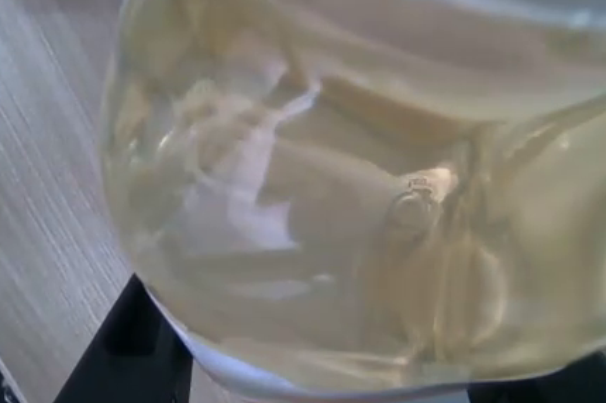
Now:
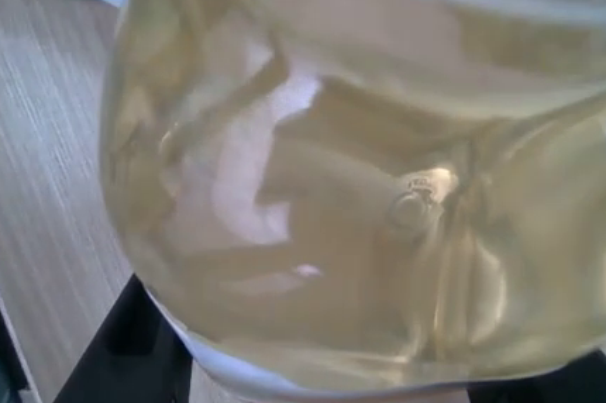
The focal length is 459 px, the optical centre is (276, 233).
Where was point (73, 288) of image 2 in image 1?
out of view
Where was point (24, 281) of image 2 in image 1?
out of view
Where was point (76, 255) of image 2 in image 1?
out of view
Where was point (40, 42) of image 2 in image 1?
out of view
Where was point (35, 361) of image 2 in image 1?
out of view
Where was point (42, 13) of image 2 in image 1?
out of view
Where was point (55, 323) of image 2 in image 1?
out of view
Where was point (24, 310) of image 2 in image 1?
out of view
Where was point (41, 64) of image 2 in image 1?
out of view
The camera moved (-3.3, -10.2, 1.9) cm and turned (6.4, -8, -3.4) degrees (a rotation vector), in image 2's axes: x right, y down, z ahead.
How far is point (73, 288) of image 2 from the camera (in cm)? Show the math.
Same point in image 1: out of view, so can't triangulate
Estimated depth ~ 32.5 cm
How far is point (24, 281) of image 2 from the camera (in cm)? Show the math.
Same point in image 1: out of view, so can't triangulate
Estimated depth ~ 30.9 cm
